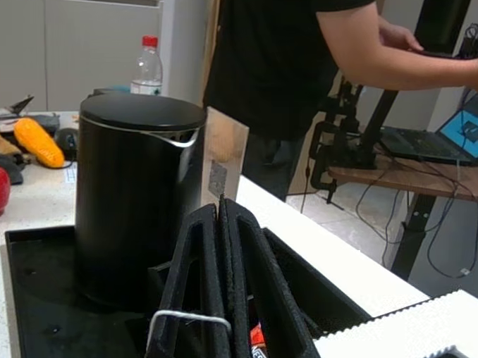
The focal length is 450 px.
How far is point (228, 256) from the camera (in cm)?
10.3
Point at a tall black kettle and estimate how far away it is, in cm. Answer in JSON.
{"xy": [140, 130], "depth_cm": 37.3}
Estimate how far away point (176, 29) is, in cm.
223.2
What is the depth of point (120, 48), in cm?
200.3
